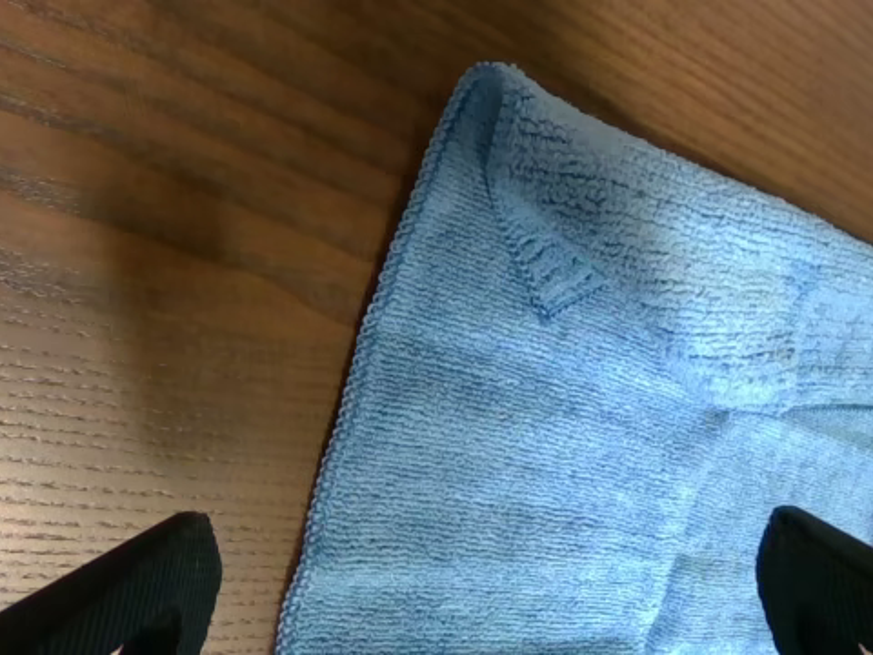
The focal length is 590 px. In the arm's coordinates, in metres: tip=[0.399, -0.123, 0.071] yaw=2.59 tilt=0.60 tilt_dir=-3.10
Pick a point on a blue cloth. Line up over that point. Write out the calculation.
Blue cloth: pixel (652, 357)
Where the gripper would land: (334, 417)
Gap right in the picture ≈ 0.112 m
Gap up in the picture ≈ 0.008 m
Picture right, in the arm's axes = (cos(yaw), sin(yaw)) = (cos(2.59), sin(2.59)) = (-0.852, 0.524)
Picture up, in the arm's axes = (-sin(yaw), cos(yaw)) = (-0.524, -0.852)
Move = gap right · picture right + gap up · picture up = 0.112 · (-0.852, 0.524) + 0.008 · (-0.524, -0.852) = (-0.100, 0.052) m
Target = tip + move = (0.399, -0.123) + (-0.100, 0.052) = (0.299, -0.071) m
Length of the move = √((-0.100)² + 0.052²) = 0.113 m
Lined up already (within 0.02 m)? 0.113 ≥ 0.02, so no
